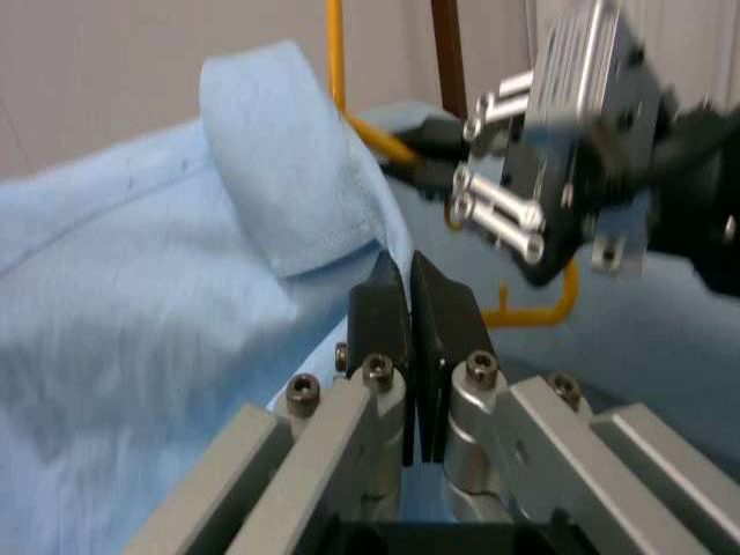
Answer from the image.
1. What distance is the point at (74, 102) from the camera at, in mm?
545 mm.
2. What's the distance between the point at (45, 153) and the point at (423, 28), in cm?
72 cm.
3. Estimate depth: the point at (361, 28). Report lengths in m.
0.76 m.
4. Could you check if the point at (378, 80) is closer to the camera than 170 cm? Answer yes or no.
Yes.
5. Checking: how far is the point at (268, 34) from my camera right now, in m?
0.67 m.
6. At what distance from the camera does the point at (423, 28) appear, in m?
0.83 m.
